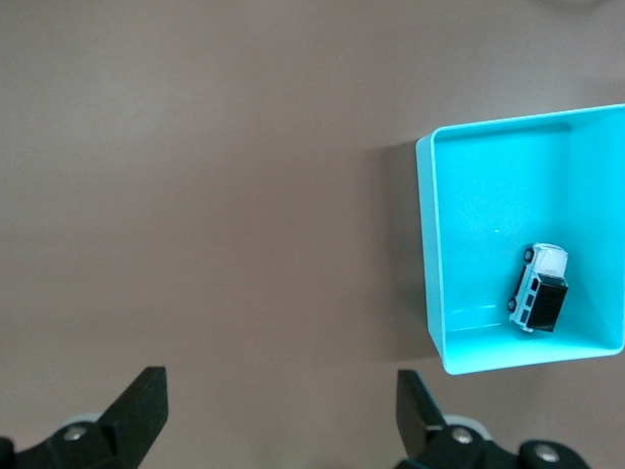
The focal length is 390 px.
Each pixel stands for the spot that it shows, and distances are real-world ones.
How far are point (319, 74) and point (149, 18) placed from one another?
24.0cm

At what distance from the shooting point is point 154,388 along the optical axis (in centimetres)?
13.8

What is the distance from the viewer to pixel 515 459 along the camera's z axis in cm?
10.2

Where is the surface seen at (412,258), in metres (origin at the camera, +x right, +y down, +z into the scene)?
(0.152, 0.037, 0.593)

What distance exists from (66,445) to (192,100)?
1.693 feet

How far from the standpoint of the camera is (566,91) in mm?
549

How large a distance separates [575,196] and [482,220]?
13.1 cm

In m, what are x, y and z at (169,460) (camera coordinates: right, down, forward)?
(-0.241, 0.381, 0.653)

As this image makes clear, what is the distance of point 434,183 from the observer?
1.511 ft

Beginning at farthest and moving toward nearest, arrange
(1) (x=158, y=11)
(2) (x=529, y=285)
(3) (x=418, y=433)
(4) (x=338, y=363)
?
(4) (x=338, y=363)
(2) (x=529, y=285)
(1) (x=158, y=11)
(3) (x=418, y=433)

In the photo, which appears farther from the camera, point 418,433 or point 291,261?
point 291,261

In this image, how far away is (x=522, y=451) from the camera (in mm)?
103

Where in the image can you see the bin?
[431, 254]

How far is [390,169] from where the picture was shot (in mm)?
566

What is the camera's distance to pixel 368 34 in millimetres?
531

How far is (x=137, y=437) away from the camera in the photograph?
0.407 feet

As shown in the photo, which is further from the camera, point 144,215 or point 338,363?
point 338,363

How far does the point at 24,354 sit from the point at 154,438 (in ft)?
2.08
